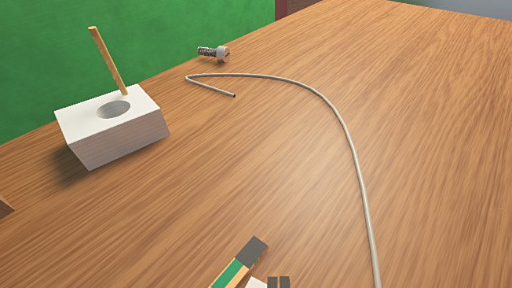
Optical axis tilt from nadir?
48 degrees
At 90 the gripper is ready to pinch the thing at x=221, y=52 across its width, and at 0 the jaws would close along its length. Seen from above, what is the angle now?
20 degrees
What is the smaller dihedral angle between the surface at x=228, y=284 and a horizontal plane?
0 degrees
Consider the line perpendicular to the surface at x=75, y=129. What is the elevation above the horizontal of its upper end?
90 degrees
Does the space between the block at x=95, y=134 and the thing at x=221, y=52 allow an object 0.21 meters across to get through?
no
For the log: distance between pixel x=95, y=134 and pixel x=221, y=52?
0.21 meters
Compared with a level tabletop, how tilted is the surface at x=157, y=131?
90 degrees
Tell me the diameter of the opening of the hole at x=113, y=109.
0.03 meters
